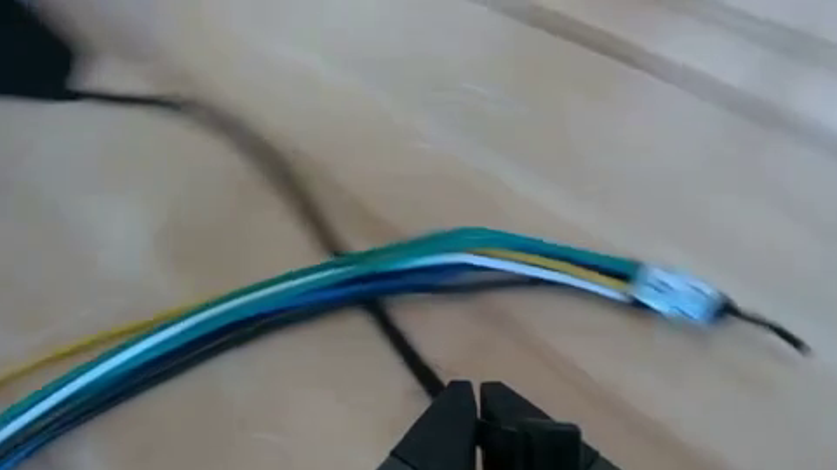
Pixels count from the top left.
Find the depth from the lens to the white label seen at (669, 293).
14.9 centimetres
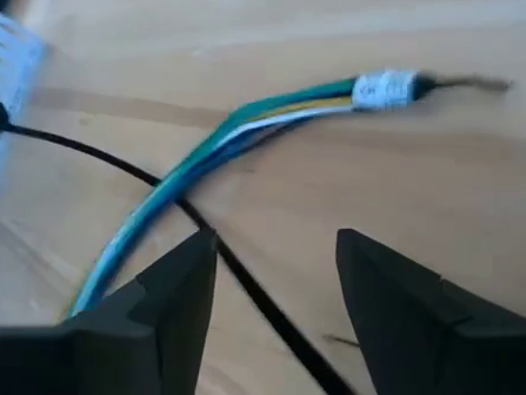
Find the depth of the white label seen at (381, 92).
12.7 centimetres
